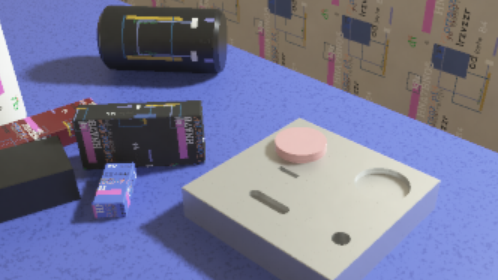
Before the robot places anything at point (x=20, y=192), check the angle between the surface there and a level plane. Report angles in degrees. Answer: 89
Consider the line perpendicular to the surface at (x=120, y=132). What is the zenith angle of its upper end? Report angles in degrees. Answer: 90
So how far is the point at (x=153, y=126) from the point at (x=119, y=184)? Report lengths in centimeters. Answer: 5.3
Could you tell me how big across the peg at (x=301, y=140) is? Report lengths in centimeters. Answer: 3.9
